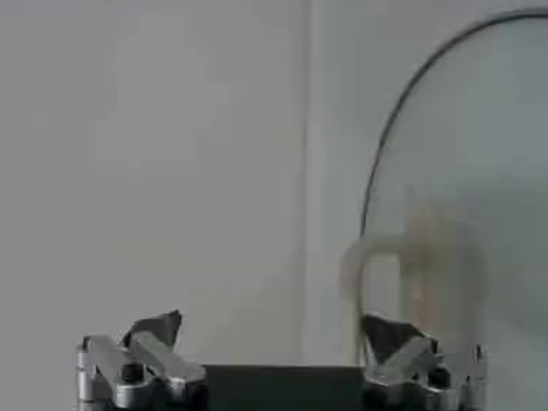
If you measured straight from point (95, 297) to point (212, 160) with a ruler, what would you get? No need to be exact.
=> I get 22 centimeters.
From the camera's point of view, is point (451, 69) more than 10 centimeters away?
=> Yes.
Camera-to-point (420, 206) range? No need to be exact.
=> Roughly 30 centimeters.
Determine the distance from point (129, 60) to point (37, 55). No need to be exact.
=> Straight line: 10 centimeters.
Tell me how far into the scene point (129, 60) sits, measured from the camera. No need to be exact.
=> 52 centimeters or so.
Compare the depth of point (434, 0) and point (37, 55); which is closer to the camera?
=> point (434, 0)
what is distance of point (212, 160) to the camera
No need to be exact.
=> About 55 centimeters.
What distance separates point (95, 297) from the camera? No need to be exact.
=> Close to 55 centimeters.
